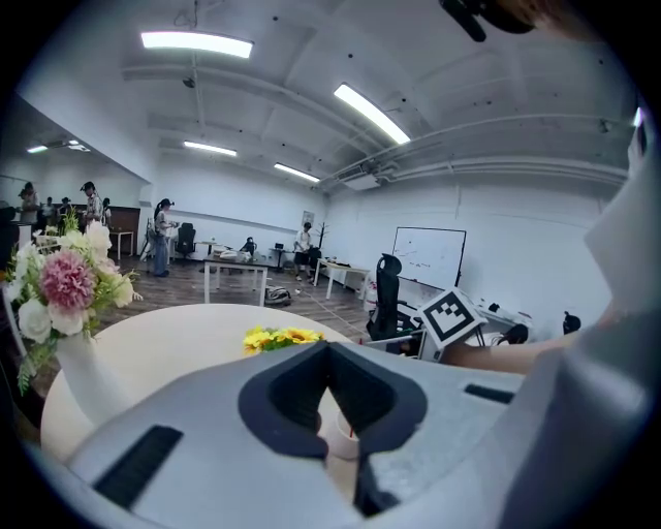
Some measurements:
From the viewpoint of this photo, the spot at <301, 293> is 3.128 metres away.
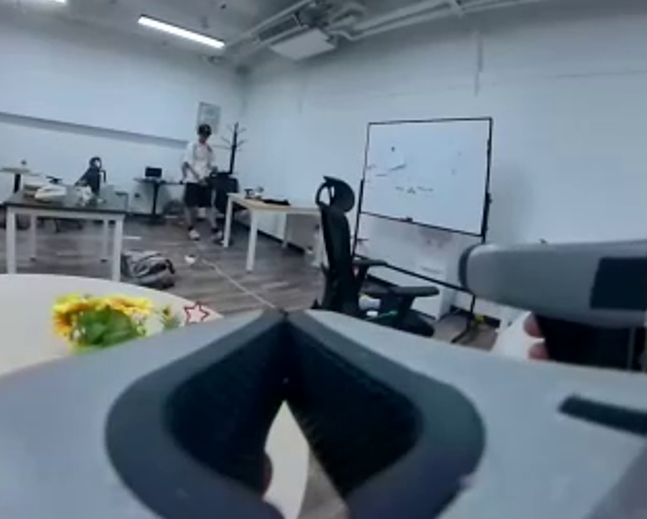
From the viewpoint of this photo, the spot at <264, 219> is 4.764 metres away.
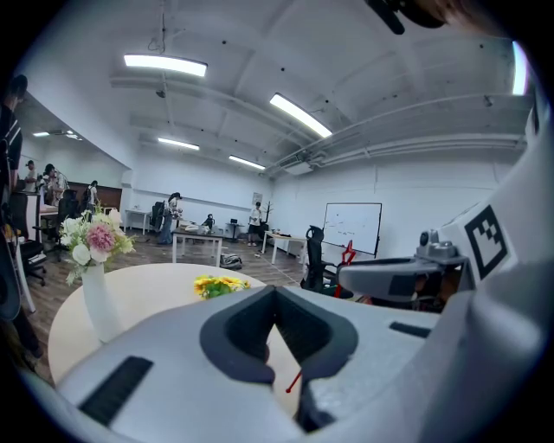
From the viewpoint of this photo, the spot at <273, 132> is 3.061 metres away.
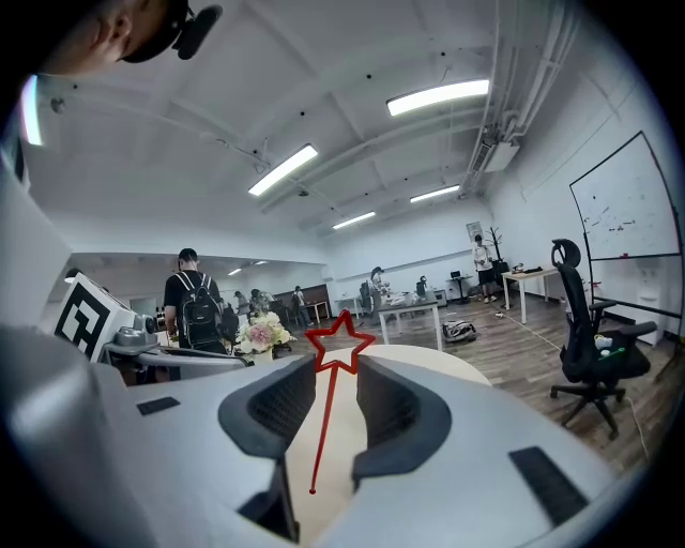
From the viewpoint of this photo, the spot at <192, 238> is 2.091 metres away.
